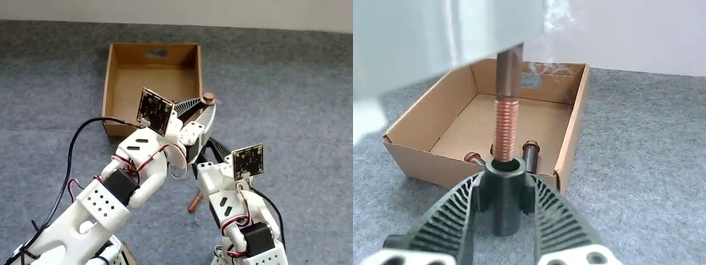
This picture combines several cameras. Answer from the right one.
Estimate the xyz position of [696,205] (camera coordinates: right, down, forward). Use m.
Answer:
(0.160, 0.071, 0.244)

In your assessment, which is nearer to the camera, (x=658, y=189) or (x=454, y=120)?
(x=658, y=189)

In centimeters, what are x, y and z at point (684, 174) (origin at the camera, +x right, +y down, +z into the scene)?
(16.6, 4.6, 27.3)

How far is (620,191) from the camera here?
0.859ft

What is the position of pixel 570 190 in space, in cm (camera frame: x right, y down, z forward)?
(4.0, 6.2, 26.8)

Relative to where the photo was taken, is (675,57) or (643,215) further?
(675,57)

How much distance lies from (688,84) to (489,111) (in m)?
0.327

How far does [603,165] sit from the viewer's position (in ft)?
0.953

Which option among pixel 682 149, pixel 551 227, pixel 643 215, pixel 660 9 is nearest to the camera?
pixel 551 227

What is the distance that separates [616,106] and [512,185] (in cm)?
30.9

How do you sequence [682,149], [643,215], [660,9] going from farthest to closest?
[660,9]
[682,149]
[643,215]

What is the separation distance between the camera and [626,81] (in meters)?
0.429

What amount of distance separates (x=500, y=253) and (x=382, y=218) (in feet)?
0.442

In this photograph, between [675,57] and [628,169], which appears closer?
[628,169]

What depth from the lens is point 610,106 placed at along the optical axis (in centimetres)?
37.8

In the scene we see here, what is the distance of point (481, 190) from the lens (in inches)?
4.45

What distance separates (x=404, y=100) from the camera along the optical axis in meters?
0.428

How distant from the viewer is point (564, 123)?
0.353m

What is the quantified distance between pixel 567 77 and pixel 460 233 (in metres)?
0.301

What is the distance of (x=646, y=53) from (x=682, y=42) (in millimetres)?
54

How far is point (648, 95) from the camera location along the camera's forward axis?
0.393 m

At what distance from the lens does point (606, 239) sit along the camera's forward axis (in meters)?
0.225

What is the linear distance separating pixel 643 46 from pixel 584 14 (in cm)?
11.2
